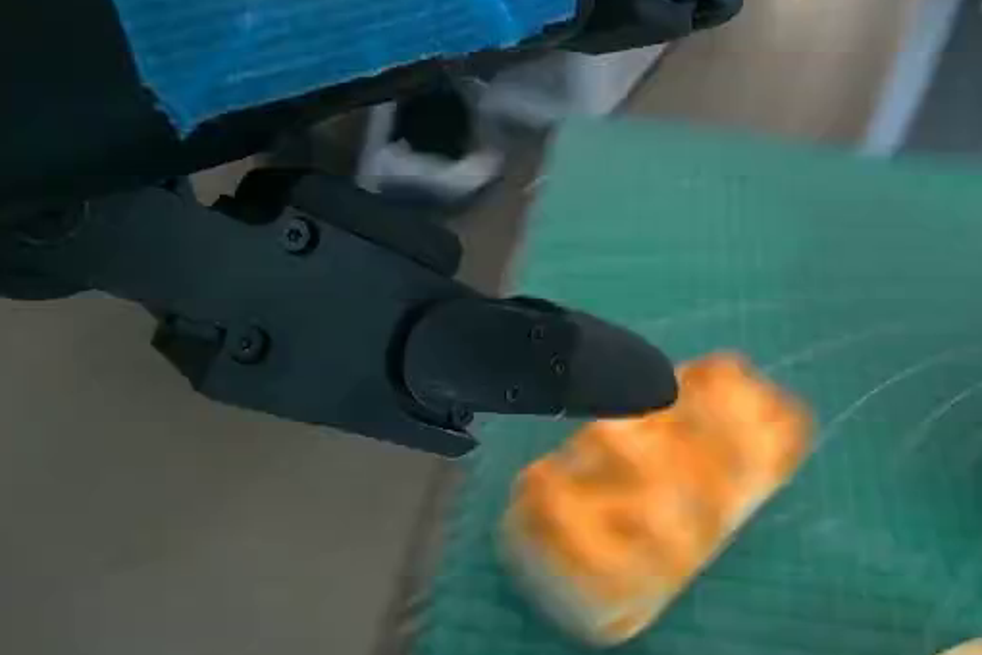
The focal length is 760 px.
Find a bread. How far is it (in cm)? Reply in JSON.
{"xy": [617, 517], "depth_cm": 21.8}
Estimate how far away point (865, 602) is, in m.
0.257
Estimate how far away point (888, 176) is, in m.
0.448
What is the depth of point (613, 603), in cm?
21.1
